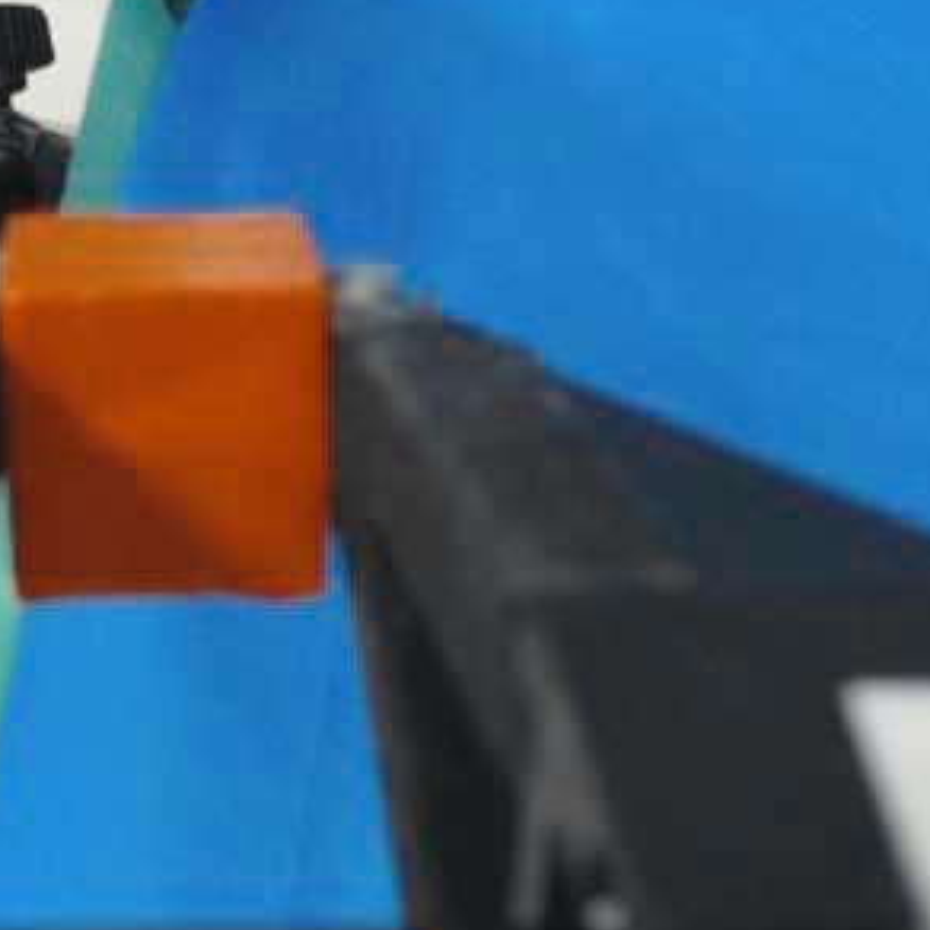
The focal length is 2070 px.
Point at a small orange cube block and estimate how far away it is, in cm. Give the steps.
Position in the image: (164, 399)
Edge pixels: (162, 214), (162, 597)
Size in pixels = 597 - 214 = 383 px
True size ≈ 2.9 cm
Distance = focal length · true size / size in pixels = 2070 · 2.9 / 383 = 15.7 cm
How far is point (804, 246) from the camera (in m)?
0.402
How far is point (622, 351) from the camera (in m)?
0.409
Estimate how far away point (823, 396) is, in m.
0.402
